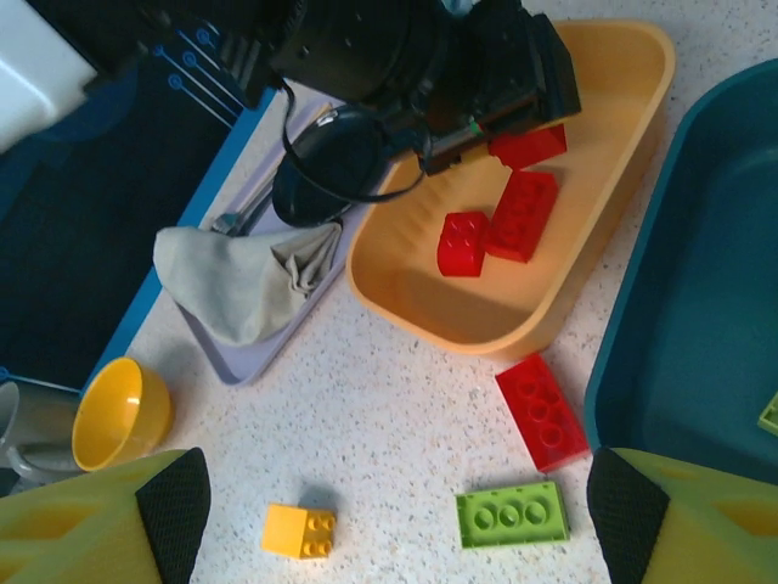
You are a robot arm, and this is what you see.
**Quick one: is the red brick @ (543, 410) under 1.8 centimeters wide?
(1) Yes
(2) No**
(2) No

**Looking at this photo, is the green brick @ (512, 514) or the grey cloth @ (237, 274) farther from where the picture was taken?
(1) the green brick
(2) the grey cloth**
(2) the grey cloth

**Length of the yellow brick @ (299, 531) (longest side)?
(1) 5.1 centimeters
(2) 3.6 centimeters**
(1) 5.1 centimeters

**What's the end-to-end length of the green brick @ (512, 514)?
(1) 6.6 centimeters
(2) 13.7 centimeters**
(1) 6.6 centimeters

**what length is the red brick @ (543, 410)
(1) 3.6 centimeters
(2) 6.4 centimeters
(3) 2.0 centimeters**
(2) 6.4 centimeters

